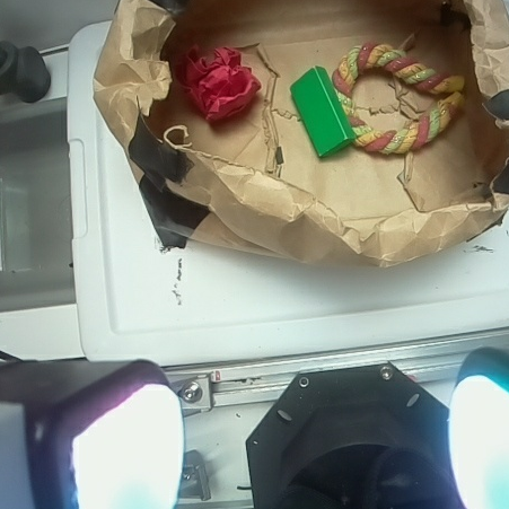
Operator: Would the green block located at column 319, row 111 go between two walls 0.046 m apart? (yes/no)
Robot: yes
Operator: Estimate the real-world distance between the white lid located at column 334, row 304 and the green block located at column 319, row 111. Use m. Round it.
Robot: Somewhere around 0.14 m.
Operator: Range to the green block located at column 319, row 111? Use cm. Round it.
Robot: 27 cm.
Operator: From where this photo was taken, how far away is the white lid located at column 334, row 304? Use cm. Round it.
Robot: It's roughly 28 cm from the lens.
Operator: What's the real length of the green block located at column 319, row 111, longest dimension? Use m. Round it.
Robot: My estimate is 0.06 m.
